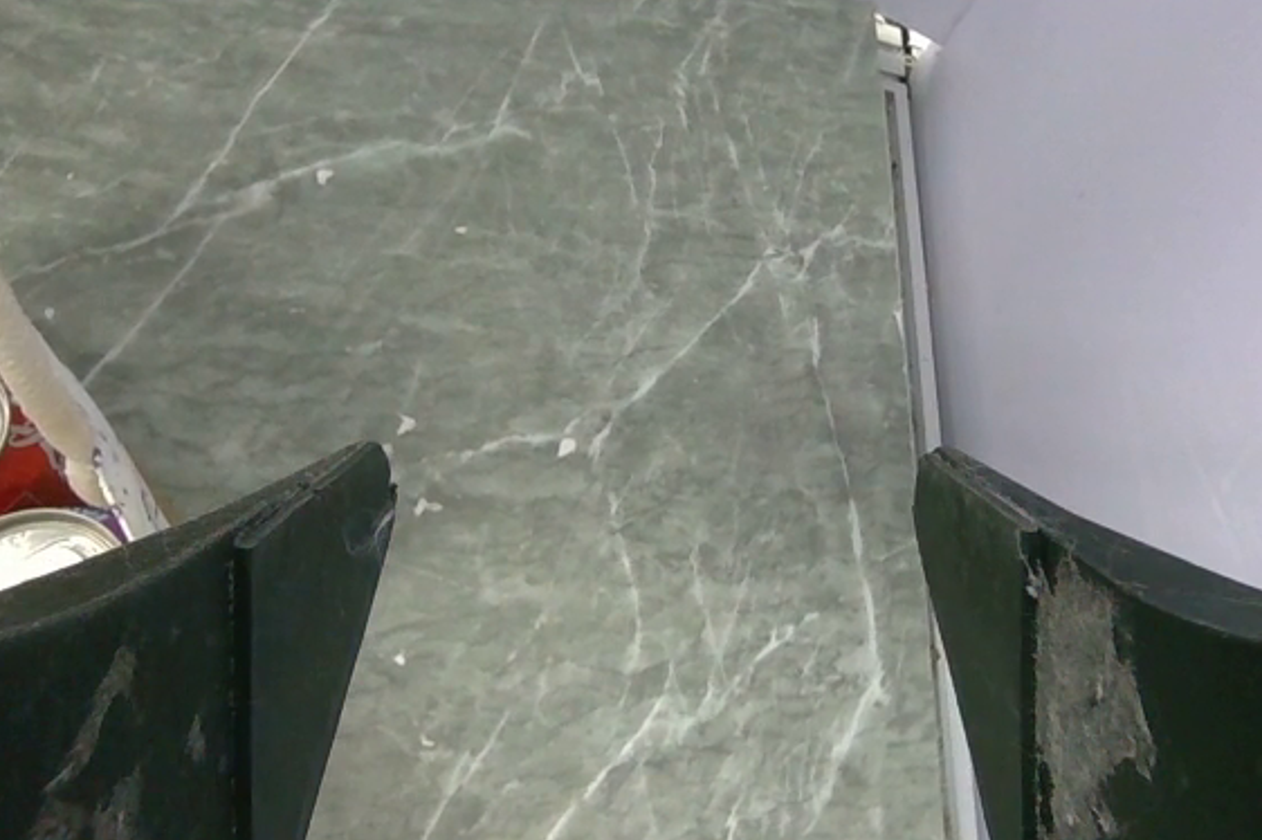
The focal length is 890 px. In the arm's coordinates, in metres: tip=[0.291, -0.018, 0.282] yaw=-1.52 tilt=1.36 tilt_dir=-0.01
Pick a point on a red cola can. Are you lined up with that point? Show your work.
Red cola can: at (3, 461)
Where the gripper would land, going straight down: (504, 668)
Error right in the image ≈ -0.166 m
Error up in the image ≈ 0.037 m
Image right, in the arm's axes = (cos(yaw), sin(yaw)) = (cos(-1.52), sin(-1.52)) = (0.051, -0.999)
Image up, in the arm's axes = (-sin(yaw), cos(yaw)) = (0.999, 0.051)
Move = error right * image right + error up * image up = -0.166 * (0.051, -0.999) + 0.037 * (0.999, 0.051) = (0.028, 0.168) m
Target = tip + move = (0.291, -0.018) + (0.028, 0.168) = (0.319, 0.150) m
Length of the move = sqrt(0.028^2 + 0.168^2) = 0.170 m
Lined up (within 0.02 m)? 0.170 >= 0.02, so no
